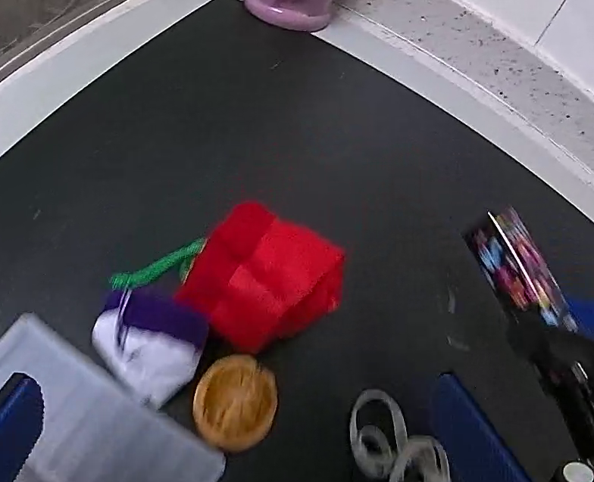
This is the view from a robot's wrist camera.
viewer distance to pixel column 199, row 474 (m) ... 0.17
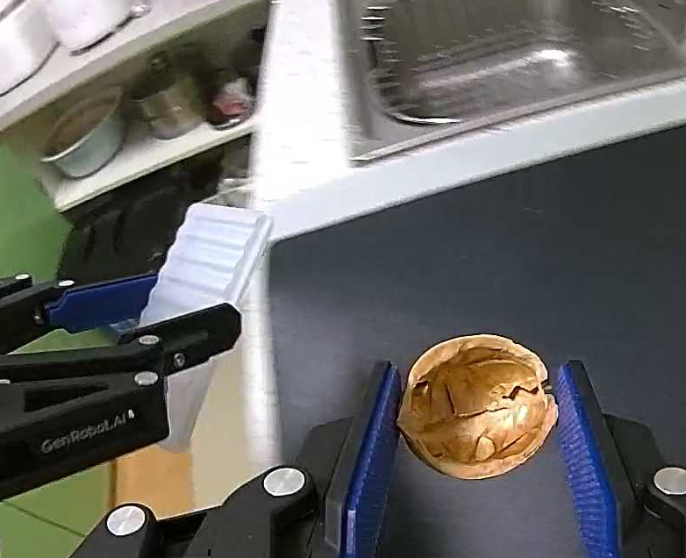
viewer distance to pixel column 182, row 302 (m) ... 0.23
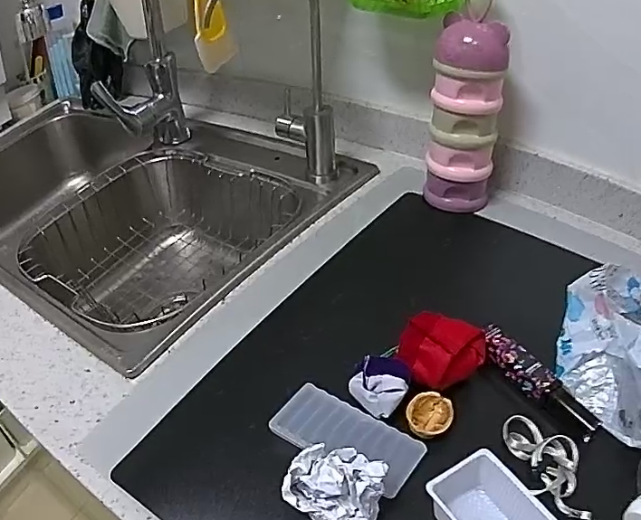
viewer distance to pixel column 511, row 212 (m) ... 0.62
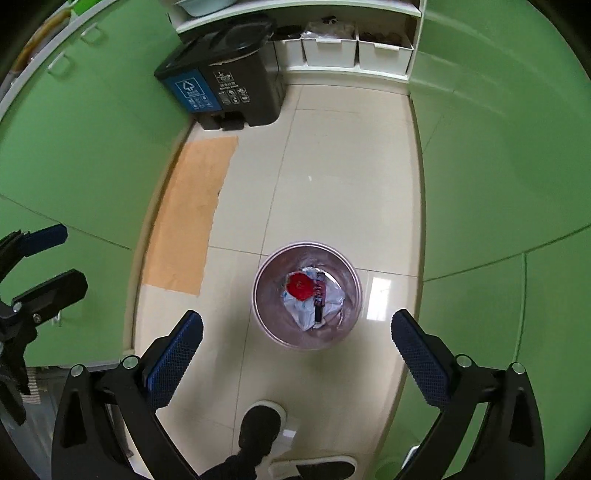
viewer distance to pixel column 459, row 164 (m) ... 0.35
